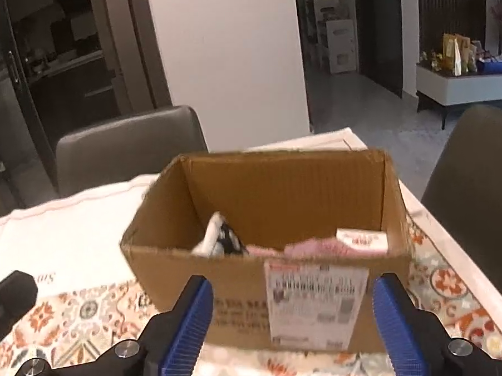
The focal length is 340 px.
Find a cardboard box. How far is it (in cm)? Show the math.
Pixel: (276, 197)
Edge pixels: (266, 152), (266, 349)
Apparent size = 349 - 152 = 197 px
Real size ≈ 19.8 cm
Depth = focal length × real size / apparent size = 340 × 19.8 / 197 = 34.2 cm
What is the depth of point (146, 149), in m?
0.666
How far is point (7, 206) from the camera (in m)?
1.443
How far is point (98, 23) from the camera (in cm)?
129.1
